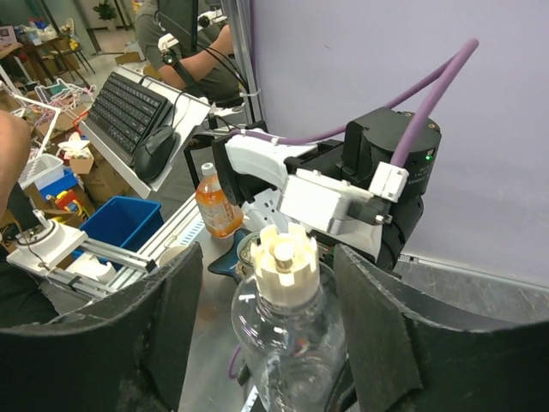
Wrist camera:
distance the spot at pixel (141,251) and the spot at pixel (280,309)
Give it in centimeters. 83.2 centimeters
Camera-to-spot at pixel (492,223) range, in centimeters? 68.3 centimeters
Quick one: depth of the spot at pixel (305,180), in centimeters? 19.2 centimeters
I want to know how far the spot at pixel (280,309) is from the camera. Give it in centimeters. 16.2 centimeters
